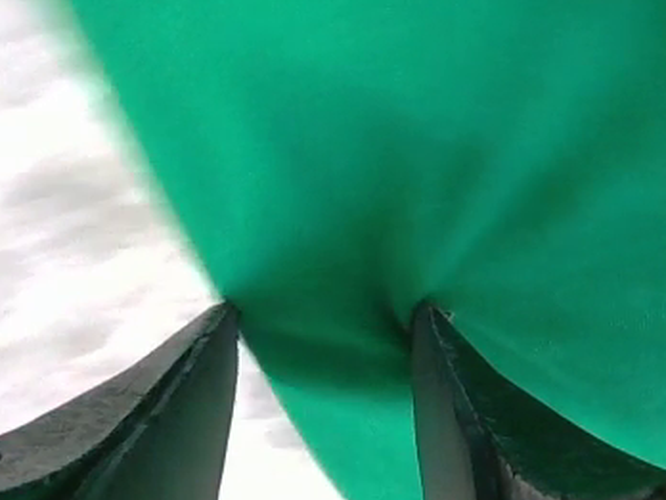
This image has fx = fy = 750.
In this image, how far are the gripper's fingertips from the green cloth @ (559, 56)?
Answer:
roughly 6.9 cm
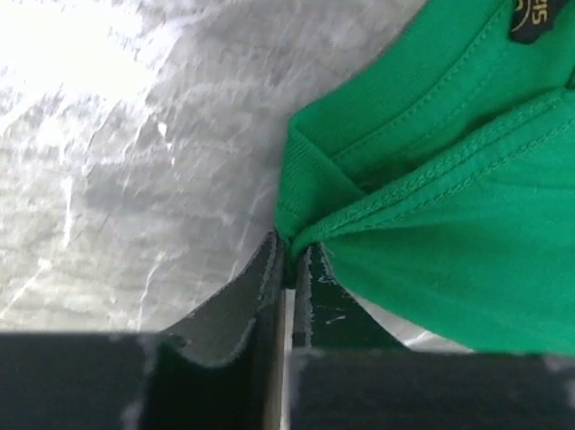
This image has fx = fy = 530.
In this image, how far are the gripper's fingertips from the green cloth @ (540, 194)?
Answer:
roughly 7.3 cm
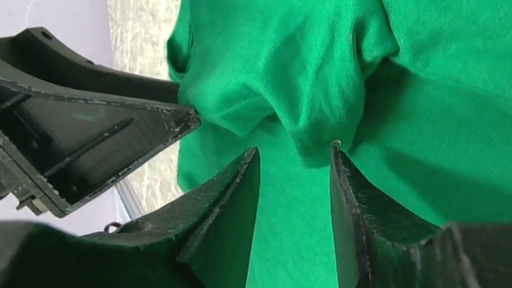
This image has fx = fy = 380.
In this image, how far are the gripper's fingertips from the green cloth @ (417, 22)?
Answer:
roughly 6.8 cm
